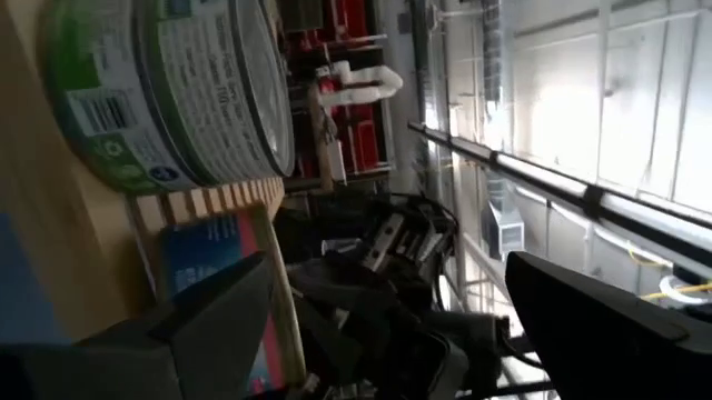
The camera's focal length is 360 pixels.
tool tip to the can @ [164, 68] (cm): 9.3
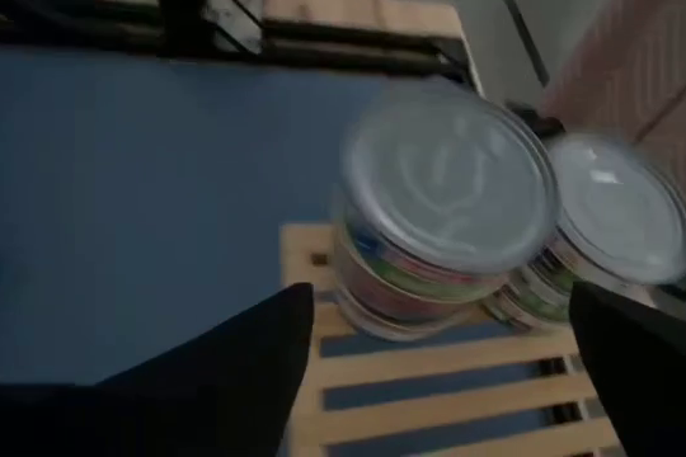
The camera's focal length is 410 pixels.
tool tip to the shiny lid @ [626, 222] (cm): 12.5
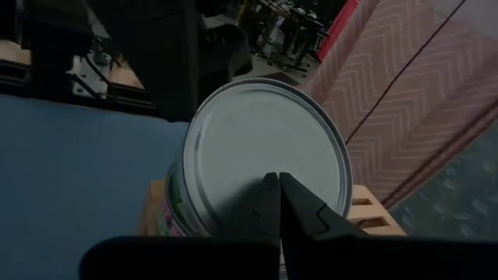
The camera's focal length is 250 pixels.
tool tip to the lid @ [261, 131] (cm): 2.6
